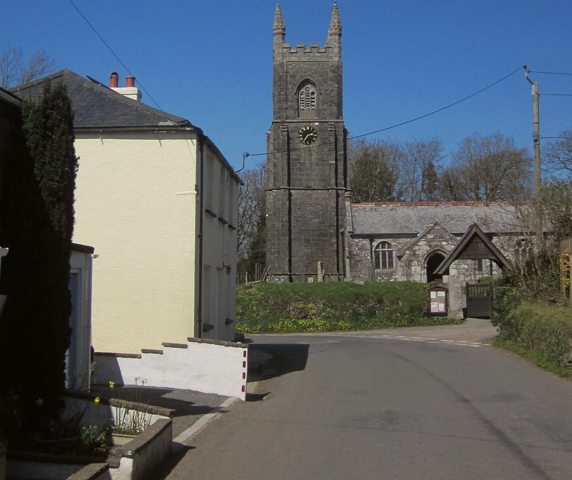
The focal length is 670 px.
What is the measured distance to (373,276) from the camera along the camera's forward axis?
151 ft

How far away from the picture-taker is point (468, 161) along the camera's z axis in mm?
68259

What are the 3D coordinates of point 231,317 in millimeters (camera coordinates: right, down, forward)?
(-1606, 2298, 19909)

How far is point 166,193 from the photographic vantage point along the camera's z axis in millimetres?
13439

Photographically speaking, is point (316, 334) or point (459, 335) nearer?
point (459, 335)

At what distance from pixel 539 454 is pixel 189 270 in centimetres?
791

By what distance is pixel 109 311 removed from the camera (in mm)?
13356

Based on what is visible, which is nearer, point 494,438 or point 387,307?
point 494,438

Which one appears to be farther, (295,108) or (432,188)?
(432,188)

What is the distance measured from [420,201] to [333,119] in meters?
18.1

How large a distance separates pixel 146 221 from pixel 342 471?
26.4 feet

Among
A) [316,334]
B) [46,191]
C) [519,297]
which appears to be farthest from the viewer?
[316,334]

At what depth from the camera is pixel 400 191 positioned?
69.9 meters

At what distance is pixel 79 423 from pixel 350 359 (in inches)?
415

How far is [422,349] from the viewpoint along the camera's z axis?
20.3 metres

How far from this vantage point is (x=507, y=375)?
1329 centimetres

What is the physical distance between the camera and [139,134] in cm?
1344

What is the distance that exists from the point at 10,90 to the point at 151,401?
6477mm

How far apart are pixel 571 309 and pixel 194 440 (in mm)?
10762

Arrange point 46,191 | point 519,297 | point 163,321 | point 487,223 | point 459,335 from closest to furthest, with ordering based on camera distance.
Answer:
point 46,191, point 163,321, point 519,297, point 459,335, point 487,223

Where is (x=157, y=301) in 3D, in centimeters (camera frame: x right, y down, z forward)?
(-254, 122, 1333)

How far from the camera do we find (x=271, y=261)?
49258mm

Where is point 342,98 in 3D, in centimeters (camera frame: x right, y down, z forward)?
(430, -1087, 5138)
